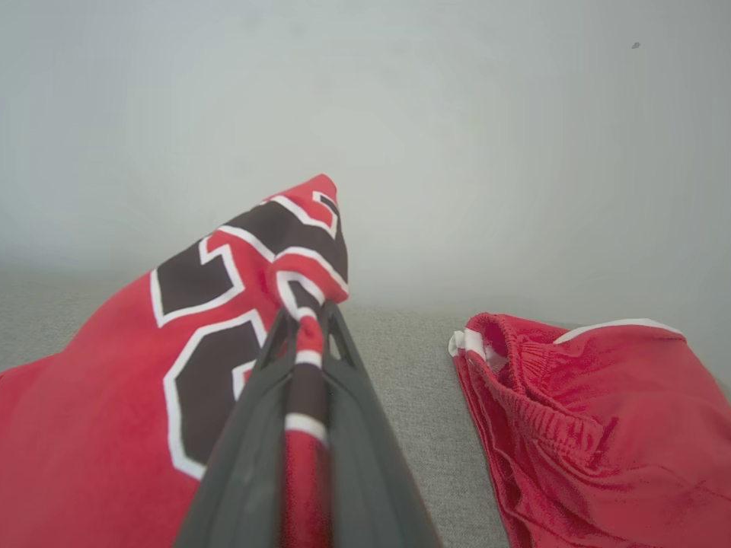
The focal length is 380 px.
depth reading for point (673, 355):
11 inches
depth of point (603, 233):
18 inches
point (46, 214) depth:
16 inches
point (311, 161) depth estimate:
15 inches
point (492, 323) camera distance:
10 inches
